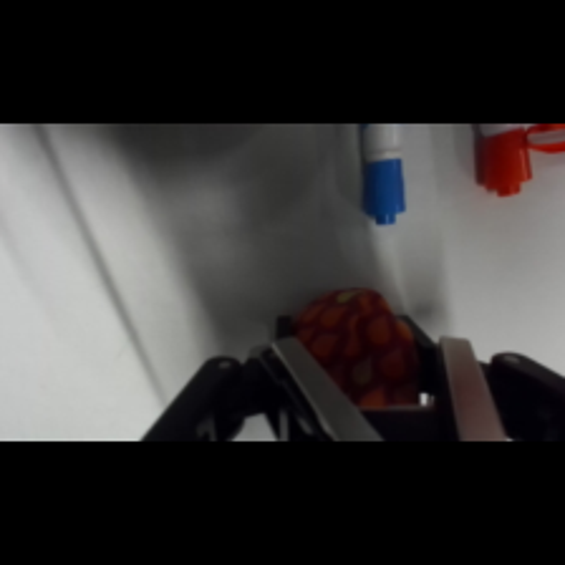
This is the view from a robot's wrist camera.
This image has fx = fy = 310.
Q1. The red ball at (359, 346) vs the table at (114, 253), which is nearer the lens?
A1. the red ball

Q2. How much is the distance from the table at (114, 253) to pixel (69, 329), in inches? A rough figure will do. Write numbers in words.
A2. two inches

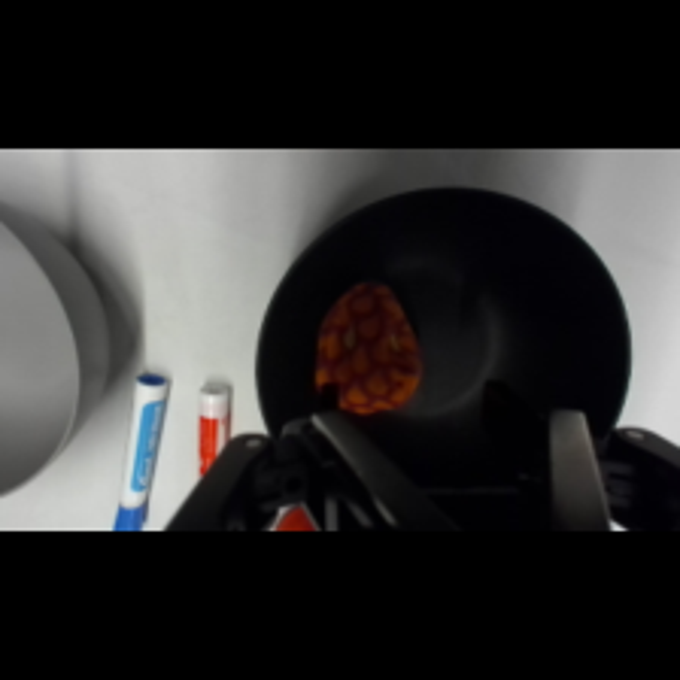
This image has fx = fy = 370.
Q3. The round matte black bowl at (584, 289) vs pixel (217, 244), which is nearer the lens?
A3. the round matte black bowl at (584, 289)

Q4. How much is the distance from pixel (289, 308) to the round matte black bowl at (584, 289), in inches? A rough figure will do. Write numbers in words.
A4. six inches

